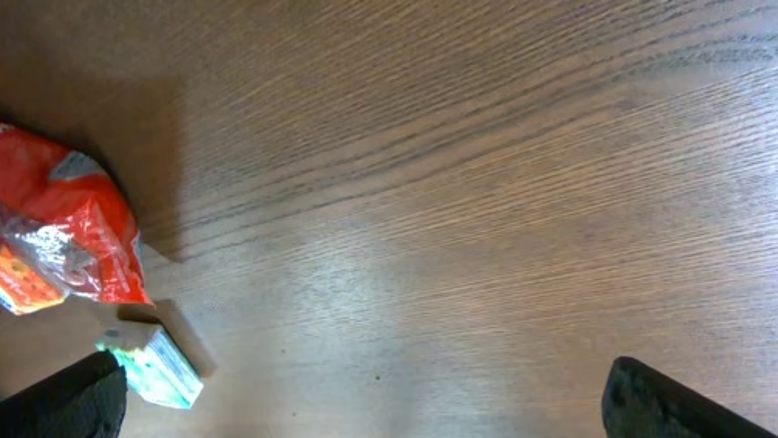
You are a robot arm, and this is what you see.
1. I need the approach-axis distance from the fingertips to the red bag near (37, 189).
approximately 164 millimetres
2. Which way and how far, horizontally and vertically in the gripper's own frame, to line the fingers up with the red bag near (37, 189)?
left by 169 millimetres, down by 32 millimetres
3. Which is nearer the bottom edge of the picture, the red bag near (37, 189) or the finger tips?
the finger tips
